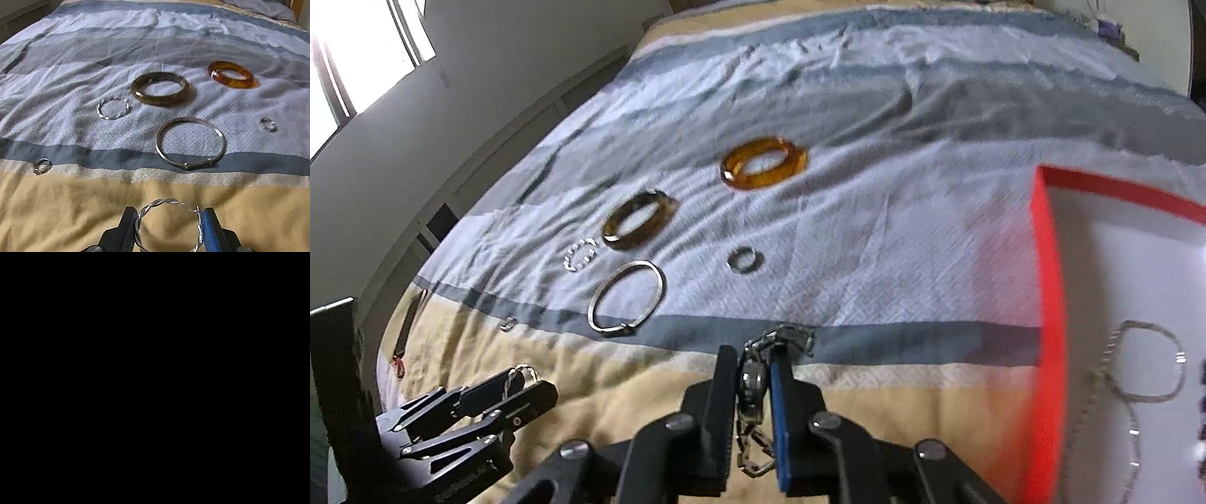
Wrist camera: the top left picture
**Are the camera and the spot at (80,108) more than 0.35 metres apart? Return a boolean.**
False

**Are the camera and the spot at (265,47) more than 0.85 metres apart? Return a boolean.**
False

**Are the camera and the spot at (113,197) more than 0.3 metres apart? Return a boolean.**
False

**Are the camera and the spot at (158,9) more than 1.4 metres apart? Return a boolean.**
False

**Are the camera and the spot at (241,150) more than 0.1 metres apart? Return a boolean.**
True

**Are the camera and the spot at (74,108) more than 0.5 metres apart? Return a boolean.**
False

